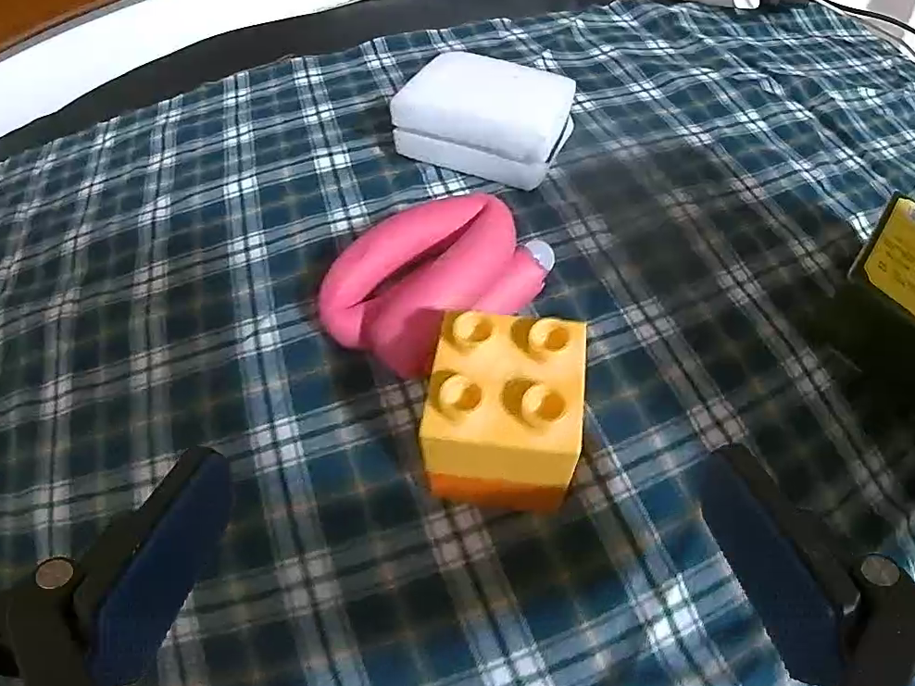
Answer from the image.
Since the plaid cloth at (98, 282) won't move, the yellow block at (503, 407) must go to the left in the image to meet it.
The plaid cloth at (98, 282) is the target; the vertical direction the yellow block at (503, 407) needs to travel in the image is up.
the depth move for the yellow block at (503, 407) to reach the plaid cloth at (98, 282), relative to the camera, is farther
